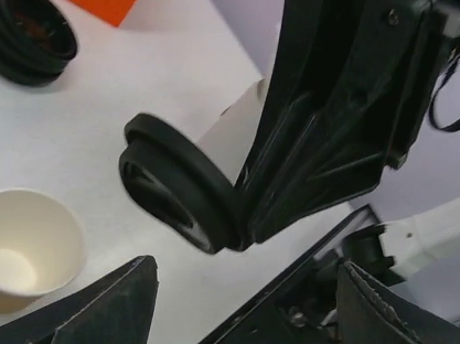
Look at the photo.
[INFO] the cup near (22, 240) distance from lens (m): 0.391
[INFO] the cup near (22, 240) left-right relation to gripper: left
